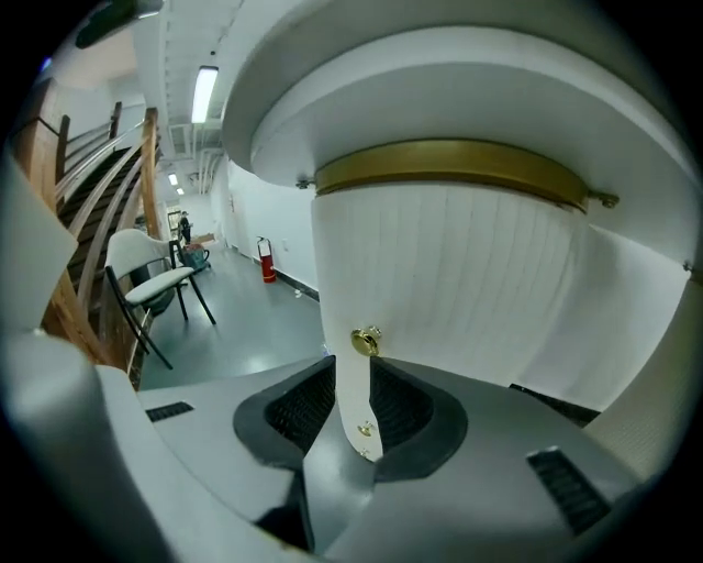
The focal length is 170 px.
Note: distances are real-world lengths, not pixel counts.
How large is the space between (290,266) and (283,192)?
0.607m

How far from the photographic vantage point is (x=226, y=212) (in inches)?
105.58

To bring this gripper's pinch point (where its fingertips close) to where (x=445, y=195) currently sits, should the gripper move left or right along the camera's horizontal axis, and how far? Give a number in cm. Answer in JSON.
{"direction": "right", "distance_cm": 5.9}

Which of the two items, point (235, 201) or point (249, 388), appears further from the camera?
point (235, 201)

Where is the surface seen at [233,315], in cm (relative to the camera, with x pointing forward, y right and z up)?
(109.0, -88.9, -25.9)

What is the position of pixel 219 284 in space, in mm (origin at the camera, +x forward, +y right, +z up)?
(1579, -1481, -40)

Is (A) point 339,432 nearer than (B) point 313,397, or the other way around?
(B) point 313,397

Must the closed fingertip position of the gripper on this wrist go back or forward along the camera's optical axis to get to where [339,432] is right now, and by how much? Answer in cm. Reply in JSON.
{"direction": "forward", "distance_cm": 40.6}

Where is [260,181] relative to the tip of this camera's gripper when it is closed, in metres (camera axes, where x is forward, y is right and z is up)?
(1.264, -0.877, 1.020)

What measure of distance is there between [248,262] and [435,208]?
104.07 inches

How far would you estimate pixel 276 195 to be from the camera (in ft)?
4.024

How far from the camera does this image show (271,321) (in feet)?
3.408

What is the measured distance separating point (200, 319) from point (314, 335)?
0.958 m

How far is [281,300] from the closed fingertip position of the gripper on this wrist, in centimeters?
130.1

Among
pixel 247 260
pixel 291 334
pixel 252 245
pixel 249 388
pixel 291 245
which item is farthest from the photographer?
pixel 247 260

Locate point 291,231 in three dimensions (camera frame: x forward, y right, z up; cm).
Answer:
(121.0, -45.8, 37.9)

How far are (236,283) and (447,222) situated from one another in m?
1.992

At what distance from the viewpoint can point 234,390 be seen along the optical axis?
0.579 m

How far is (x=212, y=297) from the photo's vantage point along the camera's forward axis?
131.1 centimetres

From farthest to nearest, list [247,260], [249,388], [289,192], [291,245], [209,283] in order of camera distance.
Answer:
1. [247,260]
2. [209,283]
3. [291,245]
4. [289,192]
5. [249,388]

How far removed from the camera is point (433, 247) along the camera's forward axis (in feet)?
0.299

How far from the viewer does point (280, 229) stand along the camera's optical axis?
1.328 meters

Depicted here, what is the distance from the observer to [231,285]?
154.3 centimetres

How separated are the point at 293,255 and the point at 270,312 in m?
0.484

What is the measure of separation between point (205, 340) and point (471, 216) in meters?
1.312

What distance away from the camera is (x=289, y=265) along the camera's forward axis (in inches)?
55.21

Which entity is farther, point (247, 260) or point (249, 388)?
point (247, 260)
